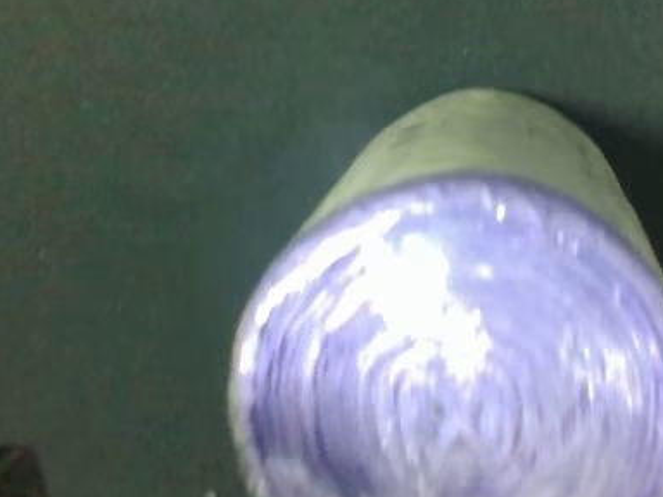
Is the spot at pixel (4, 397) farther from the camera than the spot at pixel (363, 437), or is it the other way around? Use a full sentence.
Between the spot at pixel (4, 397) and the spot at pixel (363, 437), the greater distance from the camera belongs to the spot at pixel (4, 397).
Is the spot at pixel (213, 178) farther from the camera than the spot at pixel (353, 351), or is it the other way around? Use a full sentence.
Between the spot at pixel (213, 178) and the spot at pixel (353, 351), the greater distance from the camera belongs to the spot at pixel (213, 178).
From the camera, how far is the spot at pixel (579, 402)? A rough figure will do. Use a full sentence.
The camera is separated from the spot at pixel (579, 402) by 0.14 m.
